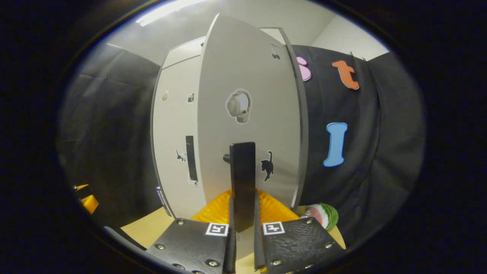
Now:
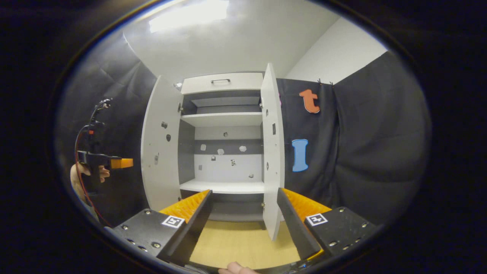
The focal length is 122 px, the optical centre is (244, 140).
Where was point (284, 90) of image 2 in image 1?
[312, 58]
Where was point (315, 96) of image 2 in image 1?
[351, 70]
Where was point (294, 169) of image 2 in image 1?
[327, 162]
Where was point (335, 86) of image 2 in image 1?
[369, 63]
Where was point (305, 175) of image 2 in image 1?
[339, 170]
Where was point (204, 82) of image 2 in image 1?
[193, 47]
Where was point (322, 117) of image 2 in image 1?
[363, 96]
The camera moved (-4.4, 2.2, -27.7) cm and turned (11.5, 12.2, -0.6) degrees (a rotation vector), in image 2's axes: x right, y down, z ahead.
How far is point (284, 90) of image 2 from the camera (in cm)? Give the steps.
In image 1: (312, 58)
Lens distortion: too large to triangulate
Estimated depth ≈ 105.5 cm
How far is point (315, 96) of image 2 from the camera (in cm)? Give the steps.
In image 1: (351, 70)
Lens distortion: too large to triangulate
Estimated depth ≈ 101.0 cm
